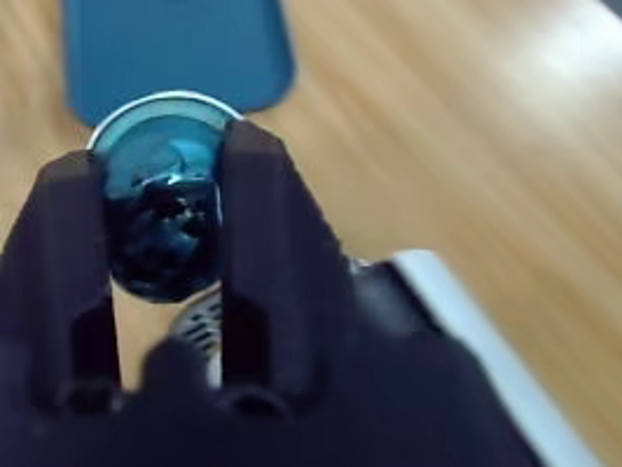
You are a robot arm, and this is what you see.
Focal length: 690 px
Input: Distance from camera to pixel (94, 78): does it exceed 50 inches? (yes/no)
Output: No
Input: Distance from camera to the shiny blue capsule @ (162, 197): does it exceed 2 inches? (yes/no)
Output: Yes
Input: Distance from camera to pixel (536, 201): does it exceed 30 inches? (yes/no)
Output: No
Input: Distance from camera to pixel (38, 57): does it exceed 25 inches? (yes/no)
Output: No
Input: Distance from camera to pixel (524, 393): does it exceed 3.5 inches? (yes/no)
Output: Yes
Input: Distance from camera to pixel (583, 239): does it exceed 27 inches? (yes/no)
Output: No
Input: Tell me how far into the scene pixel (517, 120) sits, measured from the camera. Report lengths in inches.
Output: 20.3 inches
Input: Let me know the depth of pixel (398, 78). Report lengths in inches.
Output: 20.5 inches
